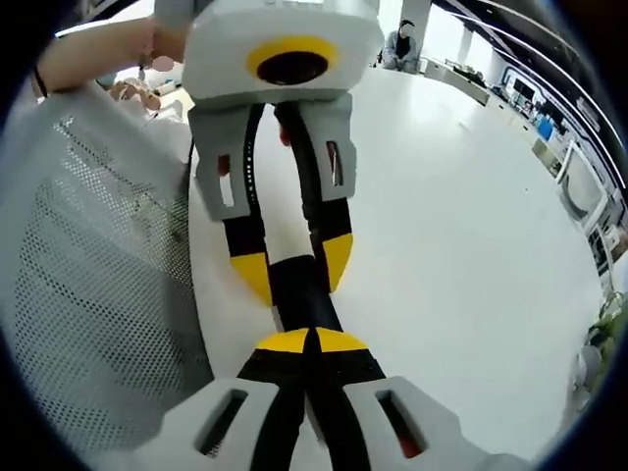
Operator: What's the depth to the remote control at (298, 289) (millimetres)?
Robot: 141 mm.
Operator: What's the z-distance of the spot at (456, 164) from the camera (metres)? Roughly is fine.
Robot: 0.26 m.
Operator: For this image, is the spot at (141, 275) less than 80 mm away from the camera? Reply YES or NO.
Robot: NO.
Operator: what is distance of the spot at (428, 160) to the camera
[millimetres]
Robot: 258 mm.
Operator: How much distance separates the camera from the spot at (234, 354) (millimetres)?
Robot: 131 mm.
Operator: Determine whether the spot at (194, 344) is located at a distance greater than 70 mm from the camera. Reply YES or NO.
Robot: YES.
